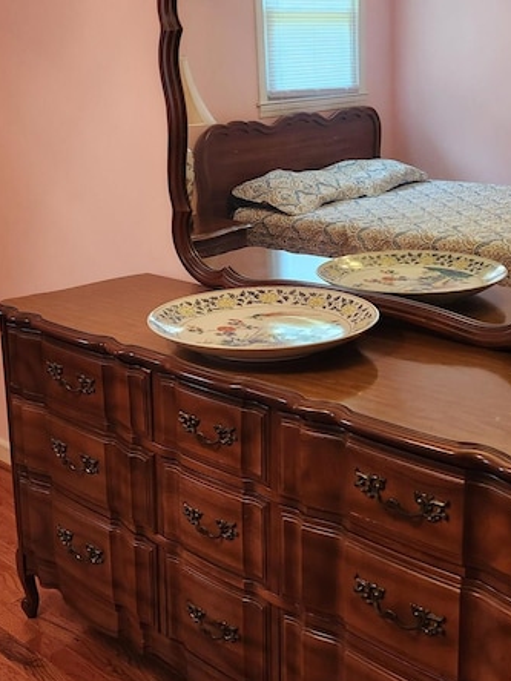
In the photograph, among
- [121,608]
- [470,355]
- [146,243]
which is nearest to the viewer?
[470,355]

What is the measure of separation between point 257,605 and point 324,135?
994 millimetres

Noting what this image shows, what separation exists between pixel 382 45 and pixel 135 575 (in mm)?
1281

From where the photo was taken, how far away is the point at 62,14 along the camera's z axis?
264 centimetres

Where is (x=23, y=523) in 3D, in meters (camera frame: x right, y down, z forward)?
(-0.60, 0.47, 2.44)

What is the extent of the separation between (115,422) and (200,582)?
389 millimetres

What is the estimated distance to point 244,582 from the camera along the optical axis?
1.82m

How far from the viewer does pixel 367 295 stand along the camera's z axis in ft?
6.40

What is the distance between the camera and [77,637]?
2408 millimetres

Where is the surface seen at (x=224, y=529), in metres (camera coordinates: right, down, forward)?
(-0.06, 0.37, 1.82)

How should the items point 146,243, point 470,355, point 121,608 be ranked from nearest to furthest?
point 470,355, point 121,608, point 146,243

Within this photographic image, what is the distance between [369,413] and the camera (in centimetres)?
150

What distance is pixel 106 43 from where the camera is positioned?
253cm

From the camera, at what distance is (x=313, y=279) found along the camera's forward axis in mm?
2081

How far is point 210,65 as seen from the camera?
87.2 inches

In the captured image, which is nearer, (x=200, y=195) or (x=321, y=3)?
(x=321, y=3)

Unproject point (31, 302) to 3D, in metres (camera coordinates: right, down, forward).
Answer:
(-0.55, -0.09, 2.31)

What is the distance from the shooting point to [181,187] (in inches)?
92.7

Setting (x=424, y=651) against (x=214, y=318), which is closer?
(x=424, y=651)

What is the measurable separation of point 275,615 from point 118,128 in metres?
1.44

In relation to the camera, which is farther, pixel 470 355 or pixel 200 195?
pixel 200 195

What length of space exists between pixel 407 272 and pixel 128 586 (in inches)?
37.7

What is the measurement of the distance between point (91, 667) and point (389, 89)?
1.53m
